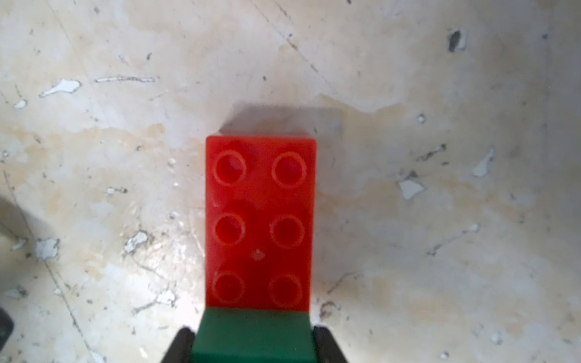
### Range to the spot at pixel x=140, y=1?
approximately 8.8 cm

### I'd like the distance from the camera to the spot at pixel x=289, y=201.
approximately 8.8 cm

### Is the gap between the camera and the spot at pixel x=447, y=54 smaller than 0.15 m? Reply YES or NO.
YES

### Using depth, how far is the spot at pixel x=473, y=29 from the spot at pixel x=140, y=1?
approximately 9.4 cm

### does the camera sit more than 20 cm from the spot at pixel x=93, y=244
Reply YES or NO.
NO

